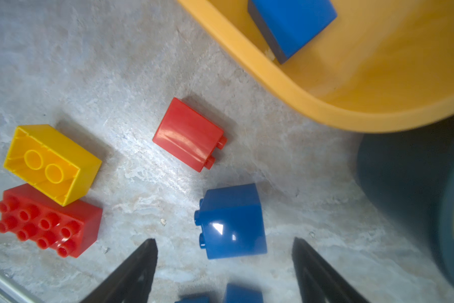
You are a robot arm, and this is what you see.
Could you tell me the side and height adjustment to line the gripper up with the blue brick at (231, 223) in inches? Just the number. Positive means right and up.
(0.2, 0.1)

If I wanted my jaws lined up with the yellow tub at (309, 105), how far would I slide sideways in inches? Just the number. Count right as positive.
1.1

What's the lateral misalignment of the red brick at (187, 134) relative to the jaws in inches? Just the number. Use signs: + is right.
-0.9

How far do you have to raise or lower the gripper, in its own frame, to point straight at the yellow tub at (309, 105) in inches? Just the number. Count up as positive.
3.0

In camera terms, does the TCP go up or down to point at the red brick at (187, 134)?
up

